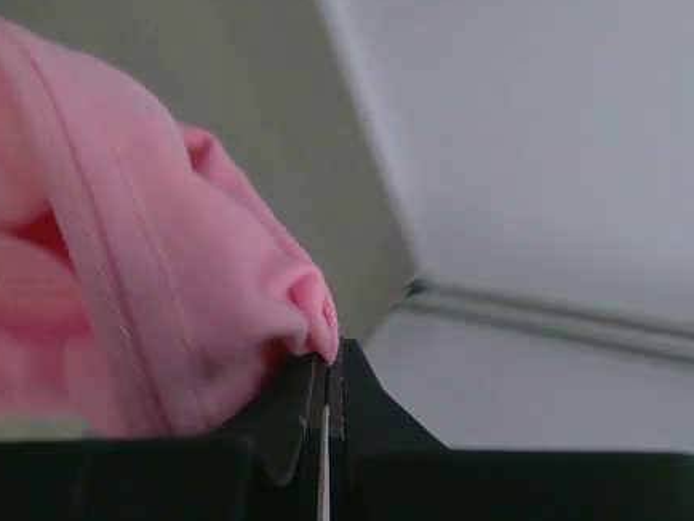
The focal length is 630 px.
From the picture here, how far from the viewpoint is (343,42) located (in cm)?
47.5

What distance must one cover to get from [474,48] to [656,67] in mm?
122

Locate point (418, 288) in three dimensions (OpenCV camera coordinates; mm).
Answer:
(74, 29, 655)

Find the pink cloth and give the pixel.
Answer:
(67, 259)

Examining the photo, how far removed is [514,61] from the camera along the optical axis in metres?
0.442

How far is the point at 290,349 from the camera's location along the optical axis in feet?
0.433

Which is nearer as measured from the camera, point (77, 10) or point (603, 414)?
point (77, 10)

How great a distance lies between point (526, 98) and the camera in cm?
45.7

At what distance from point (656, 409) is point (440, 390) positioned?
17.9 centimetres

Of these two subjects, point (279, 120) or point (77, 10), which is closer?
point (77, 10)

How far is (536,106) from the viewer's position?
45.8 centimetres

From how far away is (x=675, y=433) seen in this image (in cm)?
47.6

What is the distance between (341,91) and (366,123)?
0.042 meters

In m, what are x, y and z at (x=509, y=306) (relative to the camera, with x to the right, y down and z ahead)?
(0.155, 0.044, 0.601)

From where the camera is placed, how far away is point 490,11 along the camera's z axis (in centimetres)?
42.5

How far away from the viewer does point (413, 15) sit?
457 millimetres

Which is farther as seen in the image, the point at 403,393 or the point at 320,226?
the point at 403,393

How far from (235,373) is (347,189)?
38.4 centimetres
